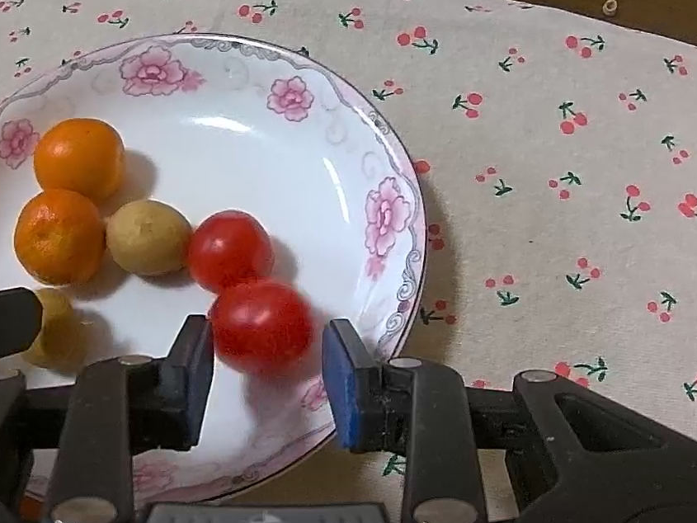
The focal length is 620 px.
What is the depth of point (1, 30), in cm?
32.7
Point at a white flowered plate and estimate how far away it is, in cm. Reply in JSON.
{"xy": [218, 120], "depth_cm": 25.0}
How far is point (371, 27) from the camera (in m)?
0.281
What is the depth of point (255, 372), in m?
0.182
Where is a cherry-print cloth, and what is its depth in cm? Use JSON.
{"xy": [650, 221], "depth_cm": 20.8}
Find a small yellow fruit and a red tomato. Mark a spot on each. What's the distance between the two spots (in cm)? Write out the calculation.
Small yellow fruit: at (145, 233), depth ≈ 20.2 cm
Red tomato: at (228, 247), depth ≈ 19.6 cm
Gap across the image ≈ 2.8 cm
Depth gap = 20.2 − 19.6 = 0.6 cm
Total distance = √(gap across the image² + depth gap²) = √(2.8² + 0.6²) = 2.9 cm
